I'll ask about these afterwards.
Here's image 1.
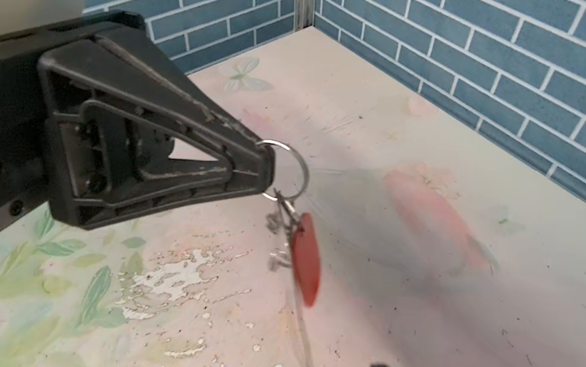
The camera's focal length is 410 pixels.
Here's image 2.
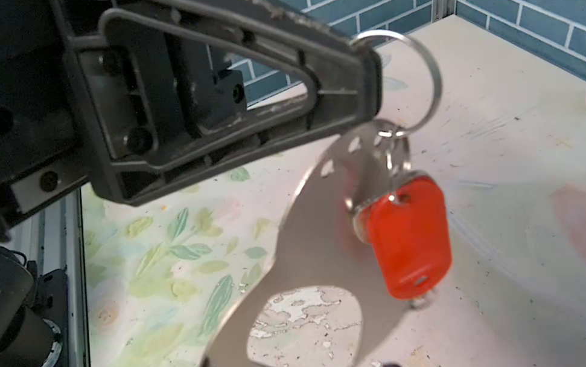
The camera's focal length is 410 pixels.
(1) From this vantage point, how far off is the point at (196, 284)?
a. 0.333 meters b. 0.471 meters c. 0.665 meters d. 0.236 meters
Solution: b. 0.471 meters
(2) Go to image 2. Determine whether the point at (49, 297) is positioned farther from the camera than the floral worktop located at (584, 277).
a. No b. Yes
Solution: b. Yes
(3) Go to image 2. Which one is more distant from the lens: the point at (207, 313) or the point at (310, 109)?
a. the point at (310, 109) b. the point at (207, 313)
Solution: b. the point at (207, 313)
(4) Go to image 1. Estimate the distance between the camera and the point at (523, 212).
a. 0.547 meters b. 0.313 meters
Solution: a. 0.547 meters
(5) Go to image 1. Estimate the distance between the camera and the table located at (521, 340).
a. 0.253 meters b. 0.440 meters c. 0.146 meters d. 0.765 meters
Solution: b. 0.440 meters
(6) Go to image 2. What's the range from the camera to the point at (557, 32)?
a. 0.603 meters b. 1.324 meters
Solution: a. 0.603 meters
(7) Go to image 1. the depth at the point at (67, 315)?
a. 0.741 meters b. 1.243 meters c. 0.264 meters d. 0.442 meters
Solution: d. 0.442 meters
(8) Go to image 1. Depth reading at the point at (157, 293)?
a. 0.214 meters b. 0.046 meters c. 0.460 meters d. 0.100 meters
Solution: c. 0.460 meters
